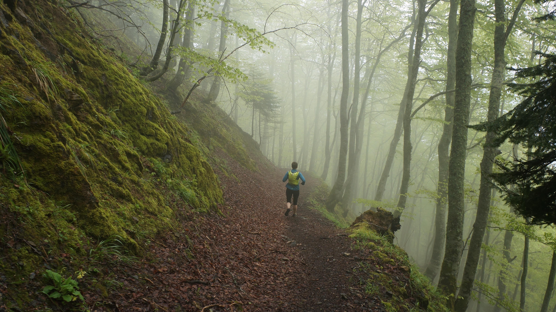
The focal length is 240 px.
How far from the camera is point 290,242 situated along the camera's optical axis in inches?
264

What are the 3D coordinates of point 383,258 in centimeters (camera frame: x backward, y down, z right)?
(-519, 222, 229)

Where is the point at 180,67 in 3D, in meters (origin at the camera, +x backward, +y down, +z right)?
(-11.38, -4.22, -4.66)

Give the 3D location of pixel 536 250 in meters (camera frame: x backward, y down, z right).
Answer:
(-23.53, 9.30, 25.37)

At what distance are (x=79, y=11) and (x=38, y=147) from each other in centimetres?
553

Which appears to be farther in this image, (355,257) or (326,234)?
(326,234)

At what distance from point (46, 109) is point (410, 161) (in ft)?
36.1

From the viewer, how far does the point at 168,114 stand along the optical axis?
772 centimetres

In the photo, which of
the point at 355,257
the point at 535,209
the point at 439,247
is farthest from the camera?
the point at 439,247

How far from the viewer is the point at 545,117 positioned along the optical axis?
3.29 m

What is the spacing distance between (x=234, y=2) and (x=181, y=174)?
2605 cm

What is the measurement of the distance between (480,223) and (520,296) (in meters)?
7.46

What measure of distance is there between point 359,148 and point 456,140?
46.6ft

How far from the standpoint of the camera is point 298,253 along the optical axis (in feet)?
19.8

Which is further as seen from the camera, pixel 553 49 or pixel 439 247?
pixel 553 49

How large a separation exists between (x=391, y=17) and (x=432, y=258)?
576 inches

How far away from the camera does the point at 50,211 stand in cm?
248

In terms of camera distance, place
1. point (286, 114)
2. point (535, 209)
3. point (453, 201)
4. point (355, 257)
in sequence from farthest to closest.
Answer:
1. point (286, 114)
2. point (453, 201)
3. point (355, 257)
4. point (535, 209)

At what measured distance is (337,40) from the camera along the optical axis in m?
22.2

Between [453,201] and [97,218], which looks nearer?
[97,218]

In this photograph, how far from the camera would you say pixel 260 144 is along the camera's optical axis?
28.1 m

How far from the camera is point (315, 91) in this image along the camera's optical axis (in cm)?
4616

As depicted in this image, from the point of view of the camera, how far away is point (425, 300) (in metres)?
4.46
